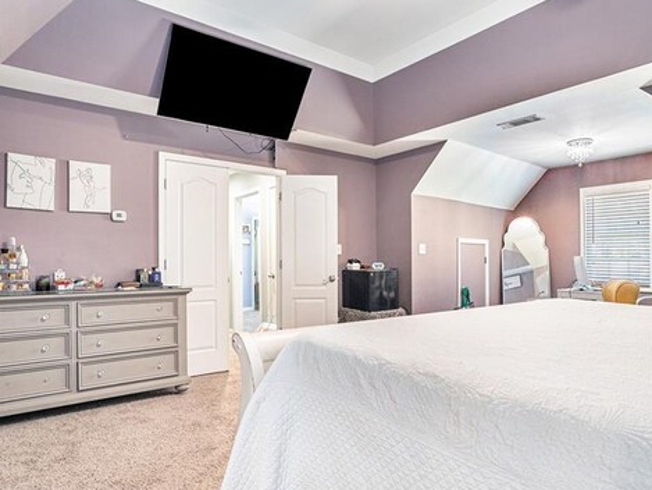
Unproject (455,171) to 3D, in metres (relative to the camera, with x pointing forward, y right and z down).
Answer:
(5.16, 1.60, -0.89)

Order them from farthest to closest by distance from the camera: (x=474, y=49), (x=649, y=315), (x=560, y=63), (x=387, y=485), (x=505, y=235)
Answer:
(x=505, y=235)
(x=474, y=49)
(x=560, y=63)
(x=649, y=315)
(x=387, y=485)

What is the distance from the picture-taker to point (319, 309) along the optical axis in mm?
4721

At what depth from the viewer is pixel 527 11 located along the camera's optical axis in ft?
11.2

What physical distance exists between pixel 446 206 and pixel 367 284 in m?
1.65

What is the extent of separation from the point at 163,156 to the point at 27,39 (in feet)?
4.25

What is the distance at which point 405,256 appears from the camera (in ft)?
16.9

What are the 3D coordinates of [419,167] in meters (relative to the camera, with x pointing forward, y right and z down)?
(5.02, 1.12, -0.92)

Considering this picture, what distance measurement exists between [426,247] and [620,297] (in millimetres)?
2098

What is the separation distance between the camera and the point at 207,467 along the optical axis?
7.16ft

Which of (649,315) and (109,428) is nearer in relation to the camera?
(649,315)

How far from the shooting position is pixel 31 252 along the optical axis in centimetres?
337

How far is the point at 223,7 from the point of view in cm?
368

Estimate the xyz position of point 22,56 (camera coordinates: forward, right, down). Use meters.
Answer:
(3.00, -2.11, -1.30)

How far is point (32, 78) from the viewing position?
3183 mm

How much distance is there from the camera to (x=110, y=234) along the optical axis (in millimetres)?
3739

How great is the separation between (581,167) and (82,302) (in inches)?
242

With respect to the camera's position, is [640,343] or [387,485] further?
[640,343]

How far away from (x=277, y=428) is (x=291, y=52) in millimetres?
3749

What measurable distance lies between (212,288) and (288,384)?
3.01 metres

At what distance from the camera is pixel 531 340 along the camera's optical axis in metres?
1.44

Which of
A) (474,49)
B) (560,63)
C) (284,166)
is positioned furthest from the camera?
(284,166)

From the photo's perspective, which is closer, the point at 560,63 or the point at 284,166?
the point at 560,63
